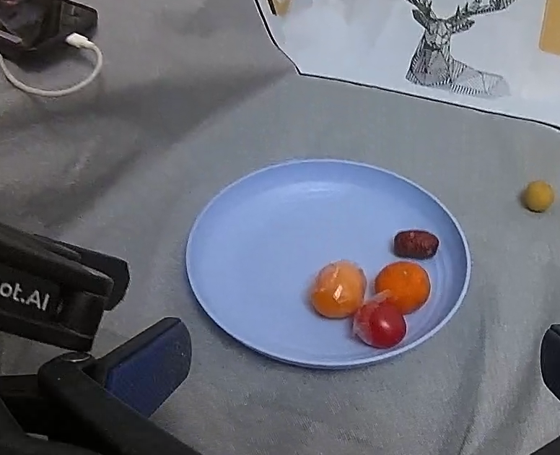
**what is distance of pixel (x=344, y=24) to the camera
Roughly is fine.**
About 26 inches from the camera.

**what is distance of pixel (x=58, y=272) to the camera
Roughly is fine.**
About 5 inches from the camera.

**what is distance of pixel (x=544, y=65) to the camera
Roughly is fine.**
About 22 inches from the camera.

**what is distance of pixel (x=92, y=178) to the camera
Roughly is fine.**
About 16 inches from the camera.

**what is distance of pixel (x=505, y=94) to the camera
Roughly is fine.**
About 22 inches from the camera.

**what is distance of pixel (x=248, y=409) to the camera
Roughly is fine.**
About 12 inches from the camera.

